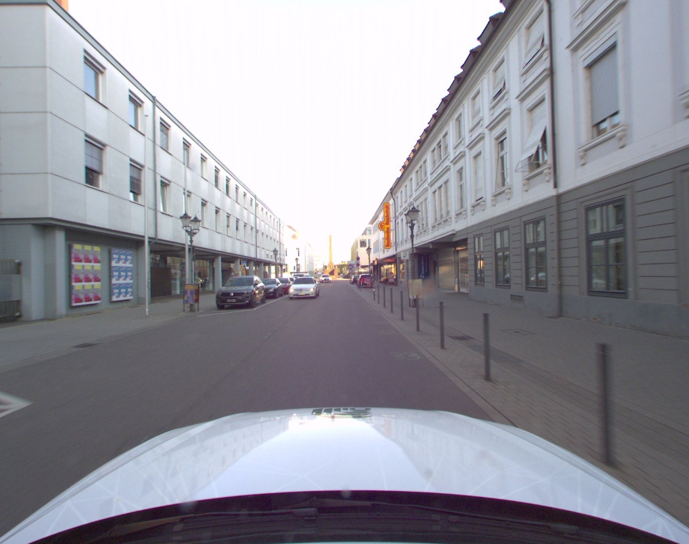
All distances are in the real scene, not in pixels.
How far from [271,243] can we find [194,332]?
48012 millimetres

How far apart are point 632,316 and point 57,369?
39.7 feet

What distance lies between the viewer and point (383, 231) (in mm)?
55014

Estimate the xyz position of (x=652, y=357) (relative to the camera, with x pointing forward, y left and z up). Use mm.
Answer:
(6157, -5109, -1396)

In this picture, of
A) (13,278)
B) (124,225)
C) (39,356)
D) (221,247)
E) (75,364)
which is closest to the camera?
(75,364)

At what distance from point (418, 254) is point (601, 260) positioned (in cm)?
2460

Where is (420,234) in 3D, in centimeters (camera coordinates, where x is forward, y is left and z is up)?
(3042, -633, 311)

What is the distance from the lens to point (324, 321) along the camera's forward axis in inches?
459

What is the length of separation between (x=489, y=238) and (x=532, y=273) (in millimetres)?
3515

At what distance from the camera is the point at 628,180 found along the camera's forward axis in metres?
8.80

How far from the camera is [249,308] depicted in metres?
17.1

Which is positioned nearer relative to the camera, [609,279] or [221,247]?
[609,279]

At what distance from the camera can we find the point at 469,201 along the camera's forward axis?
19060 mm

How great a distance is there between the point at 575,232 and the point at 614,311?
2.57 meters

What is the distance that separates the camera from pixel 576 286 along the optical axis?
10.8 metres

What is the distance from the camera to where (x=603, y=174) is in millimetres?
9560

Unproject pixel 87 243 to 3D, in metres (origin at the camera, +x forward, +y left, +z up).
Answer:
(15.68, 11.32, 1.26)

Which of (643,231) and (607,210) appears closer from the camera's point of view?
(643,231)

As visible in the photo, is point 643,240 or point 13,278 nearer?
point 643,240

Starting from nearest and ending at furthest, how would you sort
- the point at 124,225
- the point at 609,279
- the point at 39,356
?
the point at 39,356
the point at 609,279
the point at 124,225

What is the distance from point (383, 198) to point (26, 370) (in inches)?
1771

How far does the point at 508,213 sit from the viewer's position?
1482 centimetres

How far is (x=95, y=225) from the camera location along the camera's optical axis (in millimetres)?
15079
